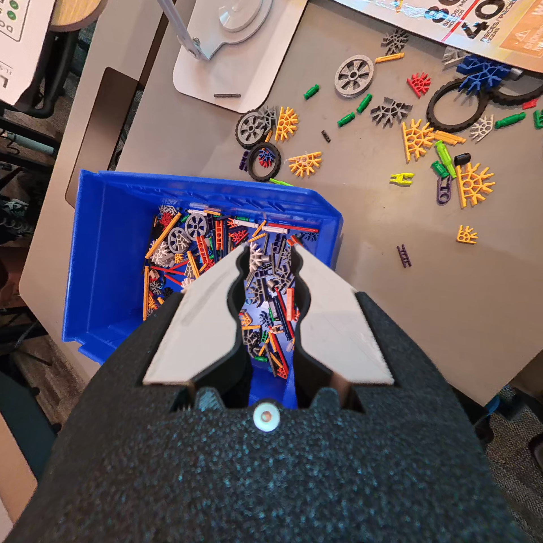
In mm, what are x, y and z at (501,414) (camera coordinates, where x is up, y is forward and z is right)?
(-475, 755, 763)

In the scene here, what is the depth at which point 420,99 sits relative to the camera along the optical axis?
0.722 ft

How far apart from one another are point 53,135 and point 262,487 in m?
2.617

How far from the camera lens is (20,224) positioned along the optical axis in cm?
138.7

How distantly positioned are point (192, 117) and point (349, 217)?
10.57 inches

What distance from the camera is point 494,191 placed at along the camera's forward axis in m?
0.200

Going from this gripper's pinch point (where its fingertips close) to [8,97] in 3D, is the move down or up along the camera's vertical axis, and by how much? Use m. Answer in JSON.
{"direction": "up", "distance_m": 0.111}

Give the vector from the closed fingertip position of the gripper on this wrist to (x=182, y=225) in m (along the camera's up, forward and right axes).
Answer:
(0.052, 0.184, -0.132)

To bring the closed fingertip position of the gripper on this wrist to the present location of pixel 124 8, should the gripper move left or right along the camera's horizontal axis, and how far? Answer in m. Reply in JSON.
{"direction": "left", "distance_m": 0.243}

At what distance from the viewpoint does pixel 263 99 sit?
28.0 centimetres

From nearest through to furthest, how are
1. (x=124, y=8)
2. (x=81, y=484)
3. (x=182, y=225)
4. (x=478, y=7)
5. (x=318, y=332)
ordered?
(x=81, y=484) < (x=318, y=332) < (x=478, y=7) < (x=182, y=225) < (x=124, y=8)

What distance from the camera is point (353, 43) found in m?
0.242

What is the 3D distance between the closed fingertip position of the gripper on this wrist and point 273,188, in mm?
50

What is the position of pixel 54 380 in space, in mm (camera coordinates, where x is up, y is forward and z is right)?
(-898, 1872, -1781)

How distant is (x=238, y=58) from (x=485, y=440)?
0.886 meters

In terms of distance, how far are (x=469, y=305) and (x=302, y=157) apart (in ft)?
0.735

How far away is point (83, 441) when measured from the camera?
5.1cm

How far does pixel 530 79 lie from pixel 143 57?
1.602ft

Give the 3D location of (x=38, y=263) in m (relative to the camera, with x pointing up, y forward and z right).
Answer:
(0.018, 0.497, -0.508)

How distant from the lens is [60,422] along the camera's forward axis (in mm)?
1822

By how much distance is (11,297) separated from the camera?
1581mm

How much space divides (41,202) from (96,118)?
1.783 metres

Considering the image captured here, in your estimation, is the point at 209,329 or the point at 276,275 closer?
the point at 209,329

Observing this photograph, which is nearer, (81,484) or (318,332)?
(81,484)

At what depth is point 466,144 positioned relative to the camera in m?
0.207

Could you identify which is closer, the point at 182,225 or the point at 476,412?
the point at 476,412

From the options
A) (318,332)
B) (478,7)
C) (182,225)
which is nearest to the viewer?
(318,332)
